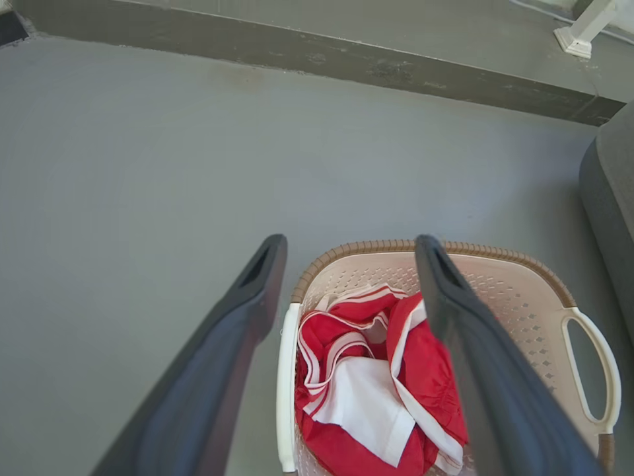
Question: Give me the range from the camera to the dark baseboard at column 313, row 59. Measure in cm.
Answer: 53 centimeters

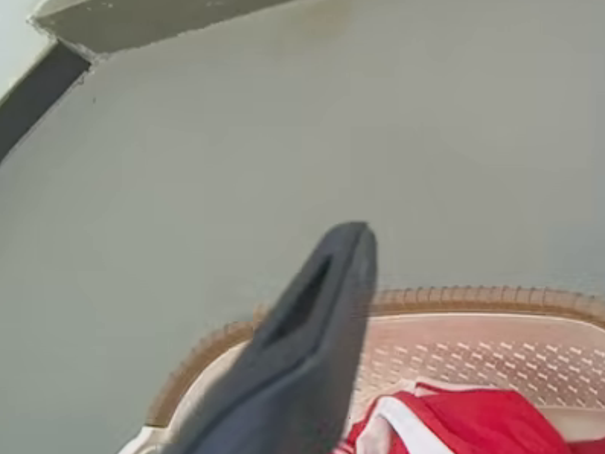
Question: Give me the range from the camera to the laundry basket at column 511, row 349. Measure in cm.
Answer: 34 centimeters

